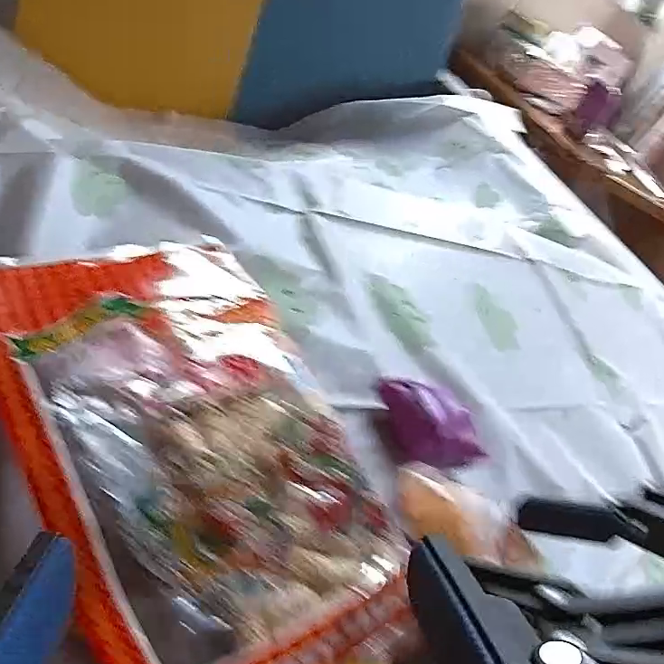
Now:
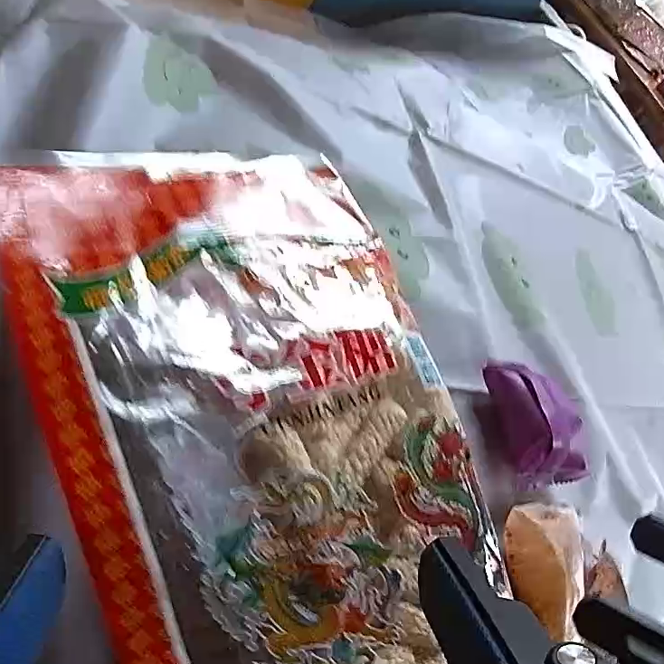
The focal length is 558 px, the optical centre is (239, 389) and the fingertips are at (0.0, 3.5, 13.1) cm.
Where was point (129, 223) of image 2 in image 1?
[62, 299]
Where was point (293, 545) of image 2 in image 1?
[196, 504]
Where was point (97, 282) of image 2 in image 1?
[41, 339]
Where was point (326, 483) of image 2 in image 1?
[218, 459]
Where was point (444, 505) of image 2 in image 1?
[323, 473]
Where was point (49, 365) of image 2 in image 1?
[11, 403]
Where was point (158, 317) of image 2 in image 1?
[85, 358]
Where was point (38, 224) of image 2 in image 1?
out of view
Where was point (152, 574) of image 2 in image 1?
[94, 538]
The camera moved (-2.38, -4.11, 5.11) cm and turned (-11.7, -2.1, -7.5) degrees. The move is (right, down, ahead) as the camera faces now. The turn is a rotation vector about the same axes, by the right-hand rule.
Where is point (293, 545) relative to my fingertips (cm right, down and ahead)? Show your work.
In image 1: (196, 504)
Lens distortion: small
Corrected for the turn = (196, 504) rotated by (11.7, 2.1, 7.5) degrees = (210, 384)
Parallax in y = 384 - 545 = -161 px
Pixels from centre = 384 - 389 = -5 px
Depth = (focal length * move down - pixels from centre * move ahead) / parallax = (558 * (-4.11) - (-5) * 5.11) / (-161) = (-2293.38 - (-25.55)) / (-161) = -2267.83 / (-161) = 14.1 cm
Right of the camera = (x - centre x) * depth / focal length = (293 - 239) * 14.1 / 558 = 1.4 cm
Down from the camera = (y - centre y) * depth / focal length = (545 - 389) * 14.1 / 558 = 3.9 cm
Offset = (right, down, depth) - fingertips = (1.4, 3.9, 14.1) - (0.0, 3.5, 13.1) = (1.4, 0.4, 1.0) cm
If I closed now, would that point be between the fingertips? maybe
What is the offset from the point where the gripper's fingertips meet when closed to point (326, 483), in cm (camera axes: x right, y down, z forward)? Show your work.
In image 1: (218, 459)
Lens distortion: small
Corrected for the turn = (218, 459) rotated by (11.7, 2.1, 7.5) degrees = (237, 343)
Parallax in y = 343 - 483 = -140 px
Pixels from centre = 343 - 389 = -46 px
Depth = (focal length * move down - pixels from centre * move ahead) / parallax = (558 * (-4.11) - (-46) * 5.11) / (-140) = (-2293.38 - (-235.06)) / (-140) = -2058.32 / (-140) = 14.7 cm
Right of the camera = (x - centre x) * depth / focal length = (326 - 239) * 14.7 / 558 = 2.3 cm
Down from the camera = (y - centre y) * depth / focal length = (483 - 389) * 14.7 / 558 = 2.5 cm
Offset = (right, down, depth) - fingertips = (2.3, 2.5, 14.7) - (0.0, 3.5, 13.1) = (2.3, -1.0, 1.6) cm
If I closed now, would that point be between the fingertips? no
